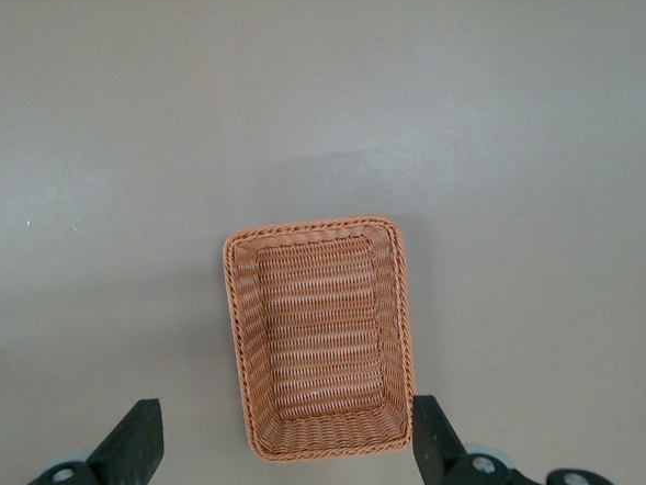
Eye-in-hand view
Operator: Next, the distance between the basket at x=319, y=336 and pixel x=26, y=20. Measure in centimeters.
Robot: 62.6cm
Operator: What distance is the basket at x=319, y=336 from the camera at? Measure in centimeters.
Robot: 64.5cm
Operator: Please compute the straight-line distance between pixel x=349, y=425 and pixel x=246, y=414. Measure in centimeters.
Robot: 15.6cm
